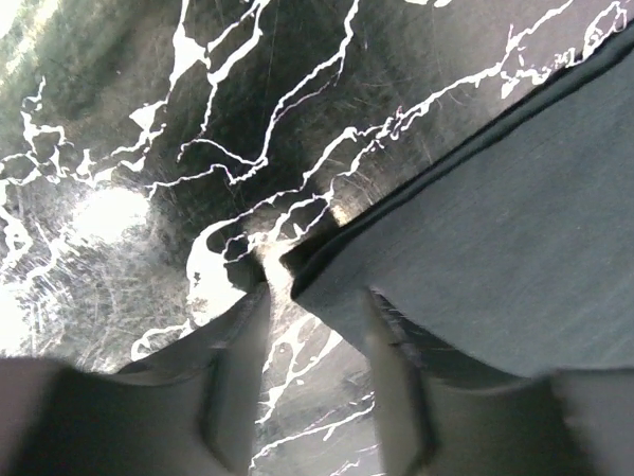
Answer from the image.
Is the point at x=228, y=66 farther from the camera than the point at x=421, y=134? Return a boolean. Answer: false
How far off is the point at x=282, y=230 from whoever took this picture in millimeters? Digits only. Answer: 141
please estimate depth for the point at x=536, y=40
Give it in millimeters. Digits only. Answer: 130
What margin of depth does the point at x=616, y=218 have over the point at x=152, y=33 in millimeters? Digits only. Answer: 80
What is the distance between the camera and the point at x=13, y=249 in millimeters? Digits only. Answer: 121
